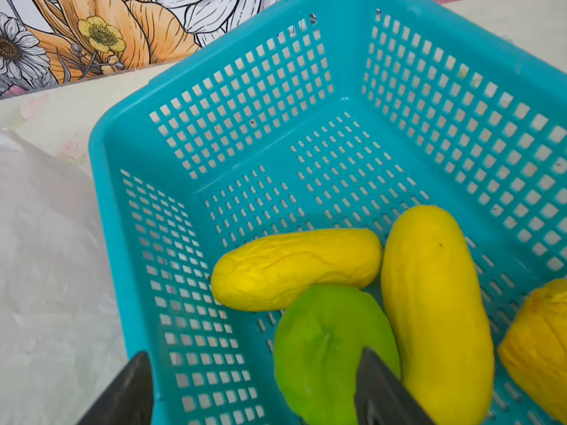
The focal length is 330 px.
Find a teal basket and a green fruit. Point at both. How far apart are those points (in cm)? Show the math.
Teal basket: at (357, 107), depth ≈ 33.1 cm
Green fruit: at (334, 322), depth ≈ 17.9 cm
Offset in the image plane ≈ 15.0 cm
Depth offset = 33.1 − 17.9 = 15.2 cm
Total distance = √(offset in the image plane² + depth offset²) = √(15.0² + 15.2²) = 21.4 cm
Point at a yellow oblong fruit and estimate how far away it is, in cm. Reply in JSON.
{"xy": [271, 268], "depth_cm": 22.9}
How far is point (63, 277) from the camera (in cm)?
21.6
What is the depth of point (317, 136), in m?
0.332
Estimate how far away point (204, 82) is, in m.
0.286
